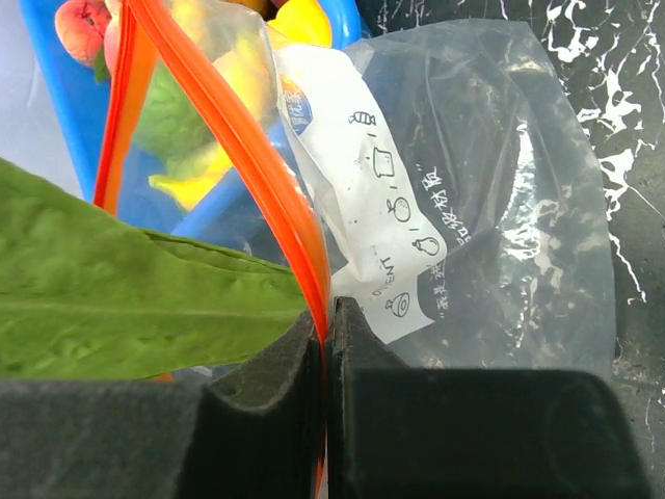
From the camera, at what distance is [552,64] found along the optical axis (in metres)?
0.298

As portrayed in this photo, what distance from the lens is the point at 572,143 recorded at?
0.954ft

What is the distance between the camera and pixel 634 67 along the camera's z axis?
27.0cm

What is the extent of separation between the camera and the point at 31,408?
0.033 metres

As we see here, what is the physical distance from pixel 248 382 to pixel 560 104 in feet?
0.975

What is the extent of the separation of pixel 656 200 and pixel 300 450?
0.282m

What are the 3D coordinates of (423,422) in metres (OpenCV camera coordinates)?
(0.006, 0.012, 0.031)

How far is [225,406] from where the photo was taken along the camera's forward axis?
42 millimetres

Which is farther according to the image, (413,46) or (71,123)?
(71,123)

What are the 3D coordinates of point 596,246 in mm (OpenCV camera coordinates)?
(173, -2, 285)

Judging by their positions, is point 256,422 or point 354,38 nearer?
point 256,422

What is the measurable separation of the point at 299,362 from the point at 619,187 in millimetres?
271

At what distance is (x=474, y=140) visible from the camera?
32.2cm

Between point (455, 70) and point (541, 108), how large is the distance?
69mm

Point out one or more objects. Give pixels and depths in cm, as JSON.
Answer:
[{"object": "red-orange zipper", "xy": [256, 156], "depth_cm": 11.3}]

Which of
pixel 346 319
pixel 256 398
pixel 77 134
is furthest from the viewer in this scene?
pixel 77 134

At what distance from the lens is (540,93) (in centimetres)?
30.1

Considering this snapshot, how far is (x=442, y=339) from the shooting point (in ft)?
1.109
